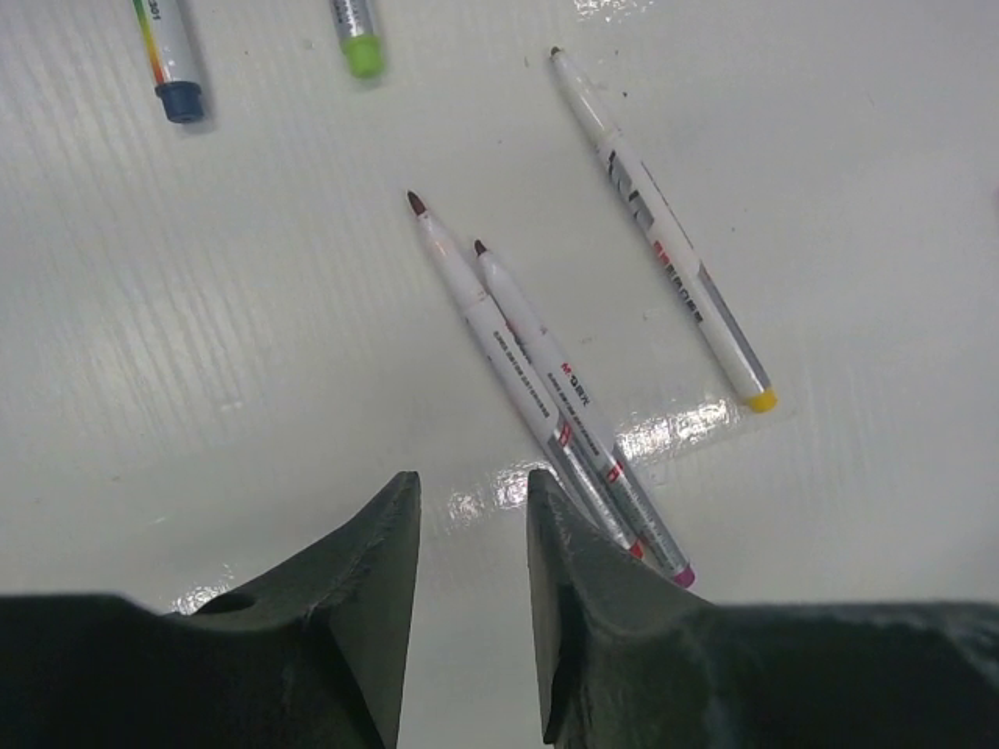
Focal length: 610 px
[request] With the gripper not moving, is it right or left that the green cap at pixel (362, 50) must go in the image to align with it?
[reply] right
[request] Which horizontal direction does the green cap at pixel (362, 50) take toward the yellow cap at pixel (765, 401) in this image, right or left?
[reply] right
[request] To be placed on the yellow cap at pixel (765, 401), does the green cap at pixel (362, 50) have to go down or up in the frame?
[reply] down
